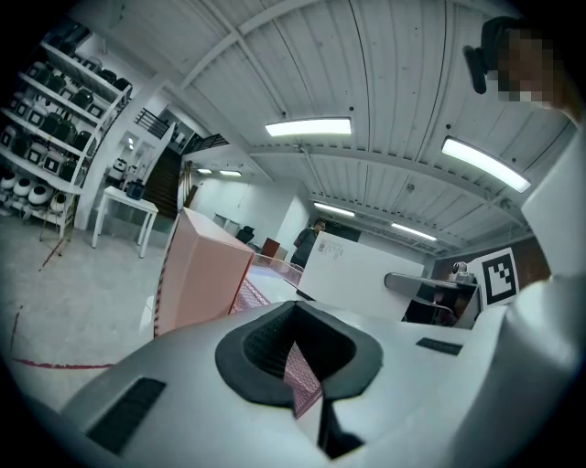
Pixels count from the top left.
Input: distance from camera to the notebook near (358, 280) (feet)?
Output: 0.7 feet.
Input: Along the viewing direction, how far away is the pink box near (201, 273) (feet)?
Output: 0.3 feet.
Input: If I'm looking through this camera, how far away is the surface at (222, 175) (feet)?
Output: 15.7 feet.
